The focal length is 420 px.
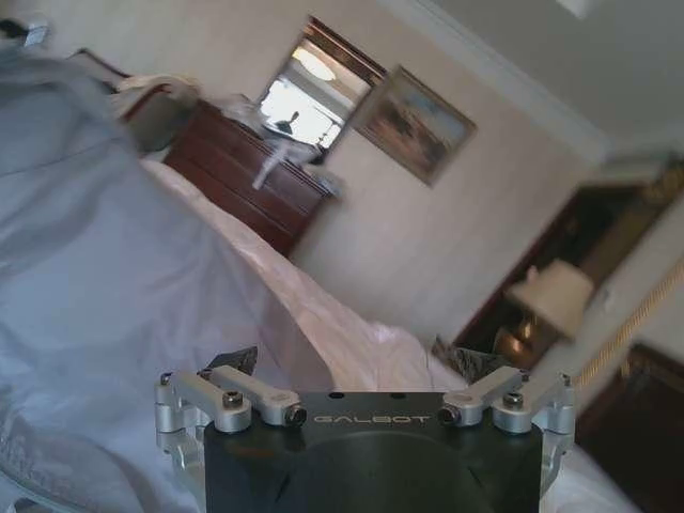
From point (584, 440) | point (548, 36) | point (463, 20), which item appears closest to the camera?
point (584, 440)

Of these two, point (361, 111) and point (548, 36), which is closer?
point (548, 36)

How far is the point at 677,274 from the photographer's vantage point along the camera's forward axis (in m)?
1.941

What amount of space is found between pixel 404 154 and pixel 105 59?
2.616 m

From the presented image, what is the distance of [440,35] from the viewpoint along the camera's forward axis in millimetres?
3320

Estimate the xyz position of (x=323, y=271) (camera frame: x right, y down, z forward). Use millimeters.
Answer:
(-116, 112, 3651)

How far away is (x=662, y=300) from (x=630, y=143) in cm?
169.9

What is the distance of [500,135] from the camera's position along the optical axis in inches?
134.41

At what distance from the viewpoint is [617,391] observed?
174.3 centimetres

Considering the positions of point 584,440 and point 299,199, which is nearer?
point 584,440

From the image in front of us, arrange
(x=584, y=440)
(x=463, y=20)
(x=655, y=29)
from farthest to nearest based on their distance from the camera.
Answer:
(x=463, y=20), (x=655, y=29), (x=584, y=440)

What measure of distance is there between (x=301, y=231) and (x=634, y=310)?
6.823 feet

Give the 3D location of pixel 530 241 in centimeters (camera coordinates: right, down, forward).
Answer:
(164.3, -15.3, 352.8)

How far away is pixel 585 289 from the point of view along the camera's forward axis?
2.130 m

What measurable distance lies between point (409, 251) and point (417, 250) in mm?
64

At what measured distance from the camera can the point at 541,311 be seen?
2138 millimetres

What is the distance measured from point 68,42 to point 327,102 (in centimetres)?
221.8

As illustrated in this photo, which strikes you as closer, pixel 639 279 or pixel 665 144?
pixel 639 279

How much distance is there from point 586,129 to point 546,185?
1.736 feet

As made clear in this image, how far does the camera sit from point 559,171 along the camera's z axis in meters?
3.433

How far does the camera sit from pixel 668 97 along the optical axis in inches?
97.93

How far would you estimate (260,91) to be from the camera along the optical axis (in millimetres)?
3444

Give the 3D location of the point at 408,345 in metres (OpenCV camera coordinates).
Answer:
(0.243, 0.292, 1.408)
